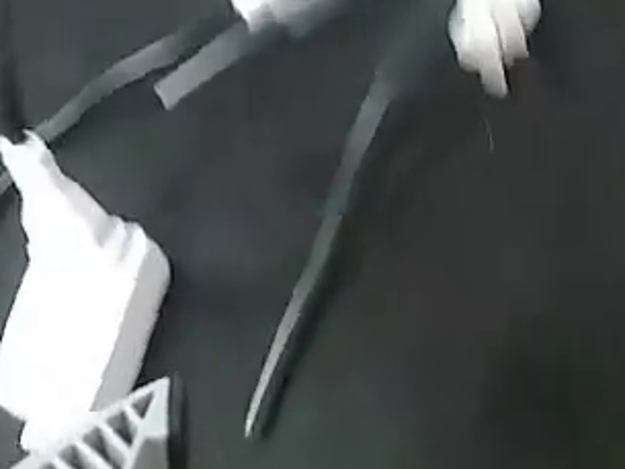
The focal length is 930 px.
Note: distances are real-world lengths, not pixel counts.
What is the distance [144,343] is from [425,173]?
8.0cm

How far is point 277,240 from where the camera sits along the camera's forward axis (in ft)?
0.752

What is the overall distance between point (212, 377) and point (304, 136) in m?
0.064

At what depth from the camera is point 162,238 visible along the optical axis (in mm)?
241

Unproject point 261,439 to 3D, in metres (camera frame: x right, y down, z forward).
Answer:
(-0.012, 0.047, 0.211)

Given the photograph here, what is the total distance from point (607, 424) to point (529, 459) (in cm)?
1.7

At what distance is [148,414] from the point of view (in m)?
0.114

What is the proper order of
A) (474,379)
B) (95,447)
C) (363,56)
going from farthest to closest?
(363,56) > (474,379) > (95,447)

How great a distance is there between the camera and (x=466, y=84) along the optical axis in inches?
9.04

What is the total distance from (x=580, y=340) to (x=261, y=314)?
72 mm

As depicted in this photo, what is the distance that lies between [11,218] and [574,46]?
0.155 metres

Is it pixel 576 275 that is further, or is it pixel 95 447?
pixel 576 275

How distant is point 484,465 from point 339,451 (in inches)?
1.21

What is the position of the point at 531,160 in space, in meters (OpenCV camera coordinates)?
(0.049, -0.017, 0.218)

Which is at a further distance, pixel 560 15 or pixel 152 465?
pixel 560 15

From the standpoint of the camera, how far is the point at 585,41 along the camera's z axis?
0.227m

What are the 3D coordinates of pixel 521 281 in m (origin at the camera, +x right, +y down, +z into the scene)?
(0.045, 0.010, 0.207)

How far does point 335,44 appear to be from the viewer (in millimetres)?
244

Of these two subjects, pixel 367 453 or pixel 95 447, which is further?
pixel 367 453

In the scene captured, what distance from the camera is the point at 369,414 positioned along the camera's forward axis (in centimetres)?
20.5

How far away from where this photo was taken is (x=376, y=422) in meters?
0.205

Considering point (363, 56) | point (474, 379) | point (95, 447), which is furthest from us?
point (363, 56)

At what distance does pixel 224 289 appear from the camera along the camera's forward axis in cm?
23.0
